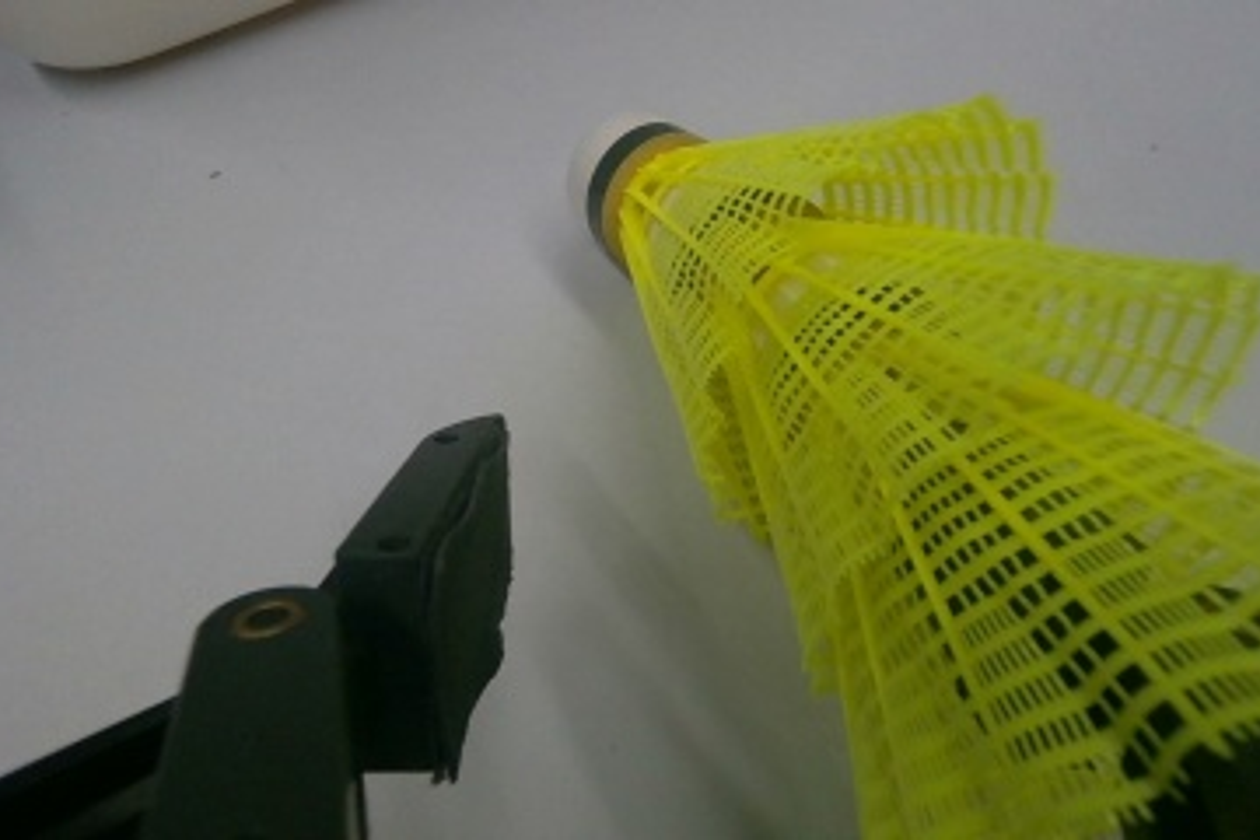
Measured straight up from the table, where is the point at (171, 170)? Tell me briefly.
It's 0.0 centimetres up.

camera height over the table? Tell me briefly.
The camera is at 11.3 centimetres.

